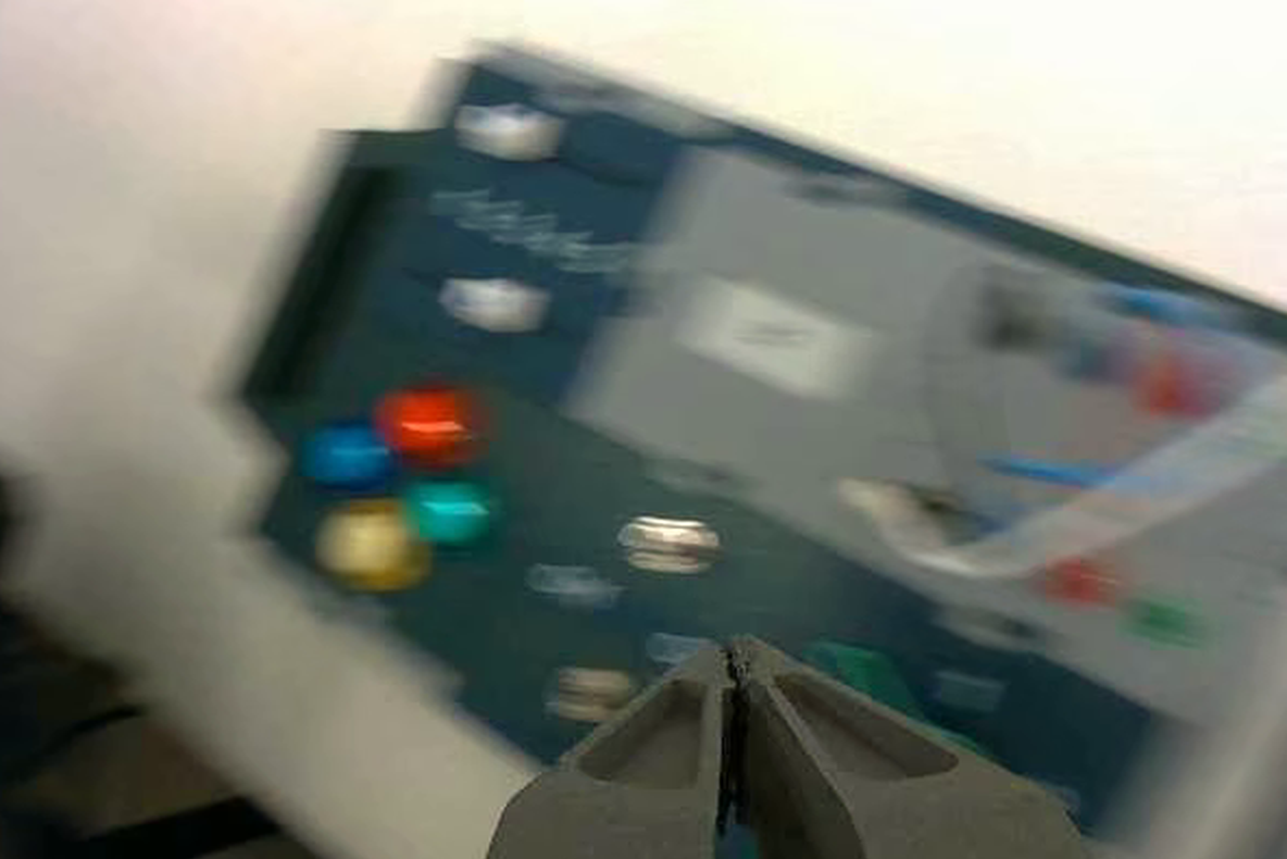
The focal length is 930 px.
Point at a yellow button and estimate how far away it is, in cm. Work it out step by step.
Pixel: (368, 544)
Edge pixels: (369, 498), (375, 591)
Span in pixels = √((375 − 369)² + (591 − 498)²) = 93 px
Actual span ≈ 3.3 cm
Depth = focal length × actual span / span in pixels = 930 × 3.3 / 93 = 33.0 cm
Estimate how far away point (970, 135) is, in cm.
27.8
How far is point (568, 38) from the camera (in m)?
0.331
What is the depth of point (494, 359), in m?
0.321
